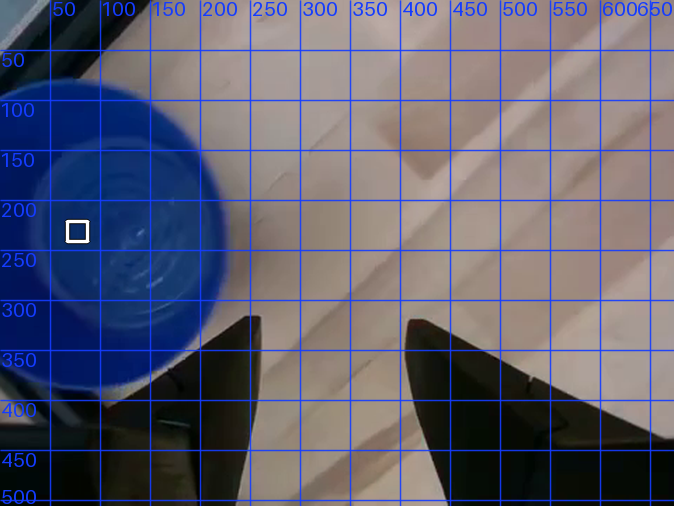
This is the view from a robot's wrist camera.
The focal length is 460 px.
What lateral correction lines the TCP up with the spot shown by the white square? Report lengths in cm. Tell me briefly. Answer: 10.9 cm to the left, approximately.
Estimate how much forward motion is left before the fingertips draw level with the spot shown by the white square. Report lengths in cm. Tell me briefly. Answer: 10.5 cm in the pointing direction.
